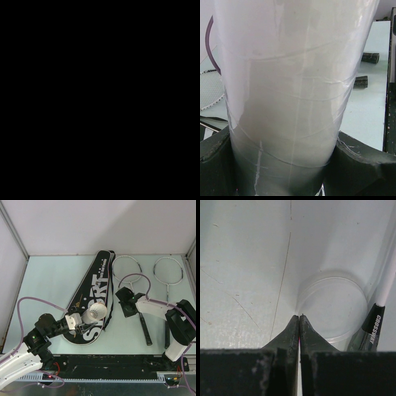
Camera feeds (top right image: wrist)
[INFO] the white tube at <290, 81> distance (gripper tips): 9 centimeters
